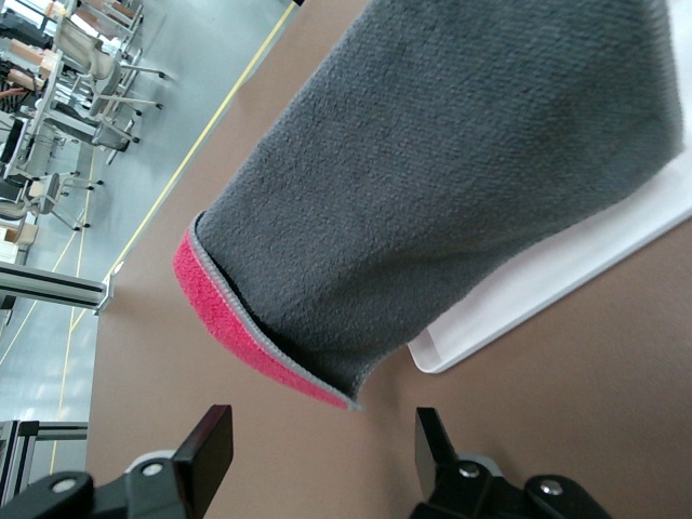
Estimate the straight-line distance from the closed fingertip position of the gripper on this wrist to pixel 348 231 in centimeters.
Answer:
7.6

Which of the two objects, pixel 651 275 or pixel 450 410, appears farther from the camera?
pixel 450 410

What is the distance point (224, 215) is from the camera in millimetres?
188

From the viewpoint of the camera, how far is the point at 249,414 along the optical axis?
361 millimetres

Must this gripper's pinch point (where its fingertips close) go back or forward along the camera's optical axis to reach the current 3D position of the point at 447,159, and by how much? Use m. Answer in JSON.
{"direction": "back", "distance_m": 0.021}

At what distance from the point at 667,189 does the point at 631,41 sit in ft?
0.312

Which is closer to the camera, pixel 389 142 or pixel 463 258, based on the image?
pixel 389 142

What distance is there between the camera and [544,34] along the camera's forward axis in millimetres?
121

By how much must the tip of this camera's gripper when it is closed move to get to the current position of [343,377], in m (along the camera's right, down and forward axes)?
(0.007, -0.004, 0.051)

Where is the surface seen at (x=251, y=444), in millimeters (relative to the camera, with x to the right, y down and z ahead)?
(-82, 151, 349)

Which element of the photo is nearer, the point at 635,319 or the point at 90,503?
the point at 90,503

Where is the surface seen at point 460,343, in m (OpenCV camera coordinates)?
(0.062, 0.044, 0.233)

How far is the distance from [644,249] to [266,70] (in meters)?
0.471

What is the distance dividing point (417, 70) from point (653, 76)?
0.229 ft

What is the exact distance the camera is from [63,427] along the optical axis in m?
1.126

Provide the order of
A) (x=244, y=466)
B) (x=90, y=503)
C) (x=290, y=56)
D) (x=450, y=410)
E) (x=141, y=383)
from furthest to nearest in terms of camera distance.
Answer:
1. (x=141, y=383)
2. (x=290, y=56)
3. (x=244, y=466)
4. (x=450, y=410)
5. (x=90, y=503)

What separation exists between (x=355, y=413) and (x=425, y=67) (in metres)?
0.218

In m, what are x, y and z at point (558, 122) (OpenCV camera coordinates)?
(0.066, -0.045, 0.132)

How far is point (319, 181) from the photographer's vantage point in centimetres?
16.4

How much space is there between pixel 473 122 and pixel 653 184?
109 mm

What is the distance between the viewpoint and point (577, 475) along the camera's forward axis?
0.182 m

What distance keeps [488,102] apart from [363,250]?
0.069 metres

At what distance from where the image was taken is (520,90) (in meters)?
0.128

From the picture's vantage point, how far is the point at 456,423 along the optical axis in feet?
0.747

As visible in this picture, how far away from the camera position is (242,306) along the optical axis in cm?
19.6

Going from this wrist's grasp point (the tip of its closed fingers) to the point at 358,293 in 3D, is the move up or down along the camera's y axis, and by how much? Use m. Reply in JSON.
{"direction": "up", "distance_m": 0.050}

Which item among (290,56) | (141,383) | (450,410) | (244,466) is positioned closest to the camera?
(450,410)
